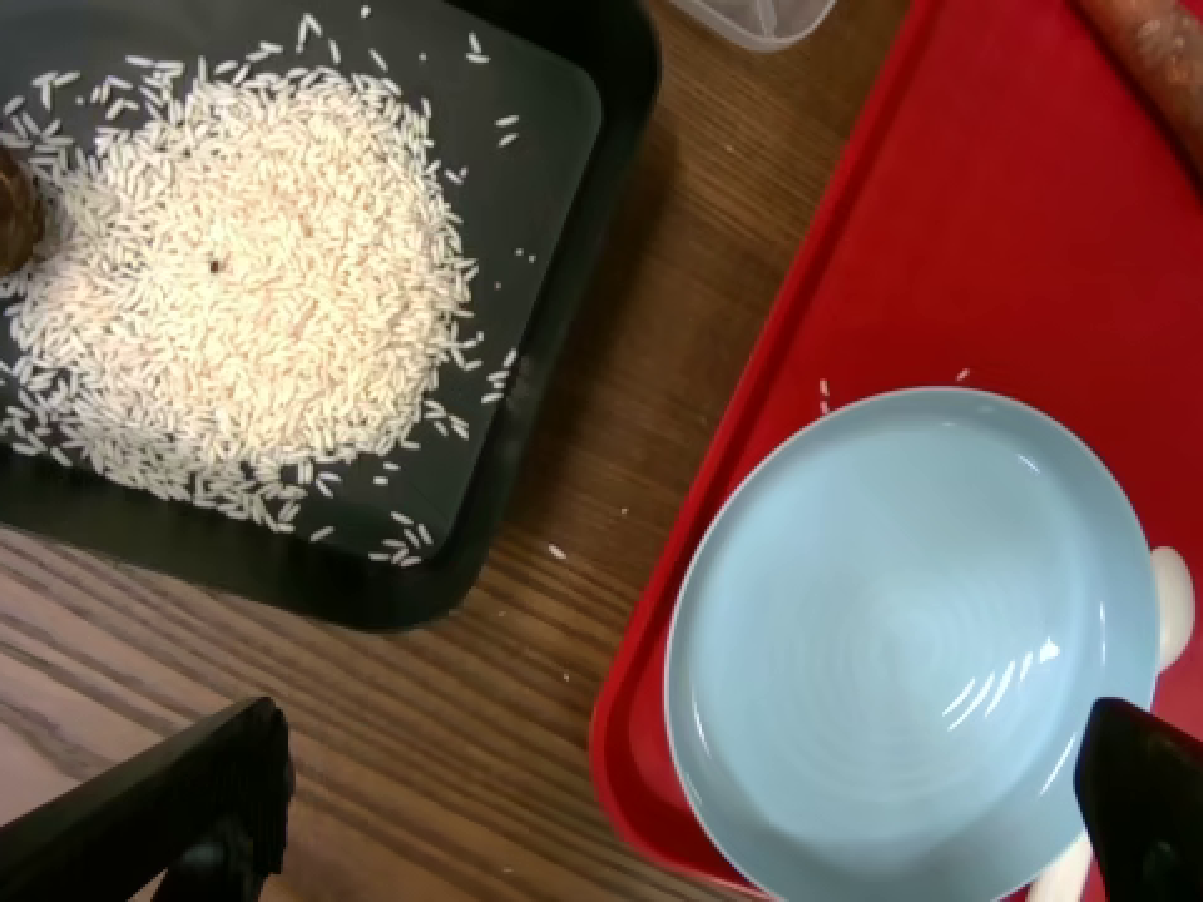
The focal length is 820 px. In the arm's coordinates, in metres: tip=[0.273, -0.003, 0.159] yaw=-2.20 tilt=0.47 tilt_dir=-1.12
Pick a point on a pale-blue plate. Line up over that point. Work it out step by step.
Pale-blue plate: at (916, 617)
Where the gripper would land: (561, 534)
Error right in the picture ≈ 0.126 m
Error up in the picture ≈ -0.033 m
Picture right, in the arm's axes = (cos(yaw), sin(yaw)) = (cos(-2.20), sin(-2.20)) = (-0.589, -0.808)
Picture up, in the arm's axes = (-sin(yaw), cos(yaw)) = (0.808, -0.589)
Move = error right · picture right + error up · picture up = 0.126 · (-0.589, -0.808) + (-0.033) · (0.808, -0.589) = (-0.101, -0.082) m
Target = tip + move = (0.273, -0.003) + (-0.101, -0.082) = (0.172, -0.085) m
Length of the move = √((-0.101)² + (-0.082)²) = 0.130 m
Lined up already (within 0.02 m)? 0.130 ≥ 0.02, so no
